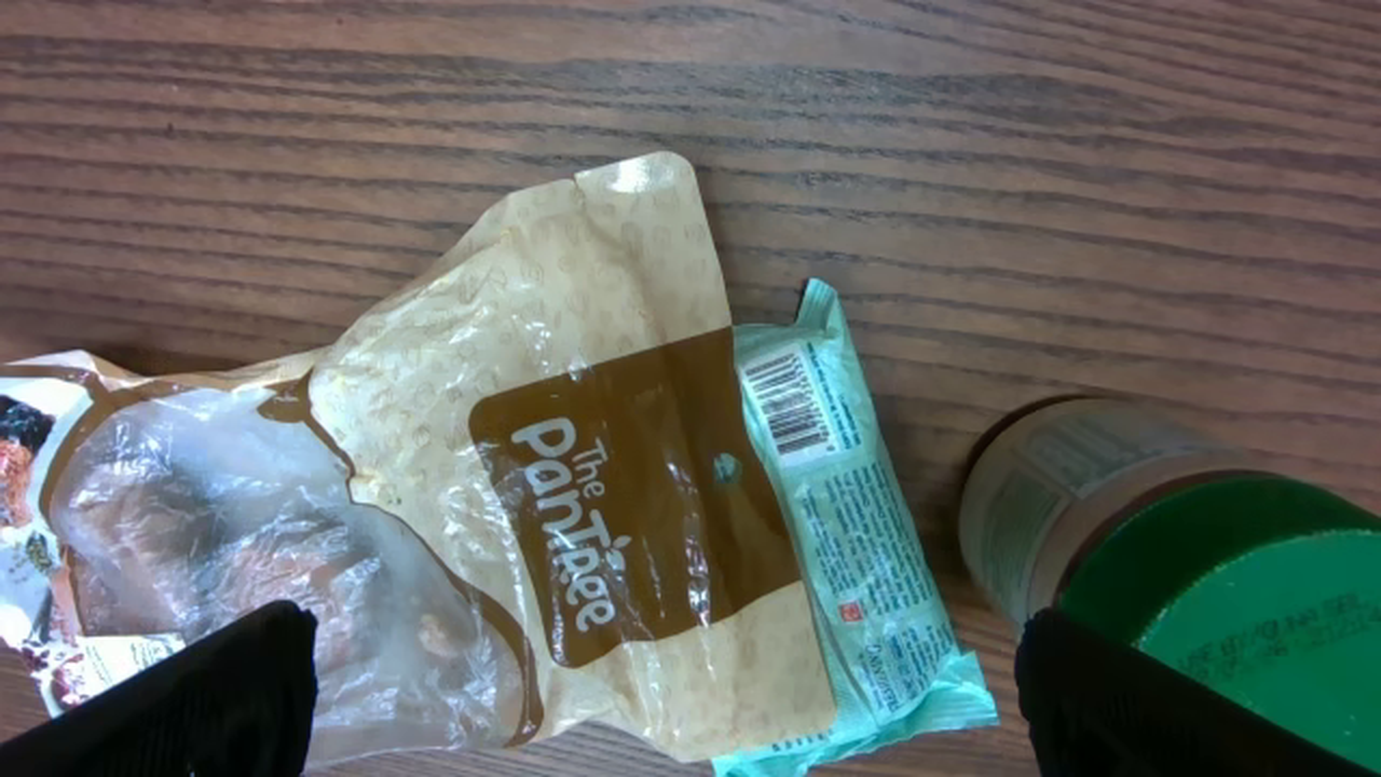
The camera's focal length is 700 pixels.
Toward the green-lidded jar, the barcode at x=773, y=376 must move in the image in this vertical direction: down.
The barcode is placed, relative to the green-lidded jar, to the left in this shot.
To reach the green-lidded jar, the teal packet would have to move horizontally in the image, toward the right.
Toward the barcode, the teal packet must move in the image in this vertical direction: up.
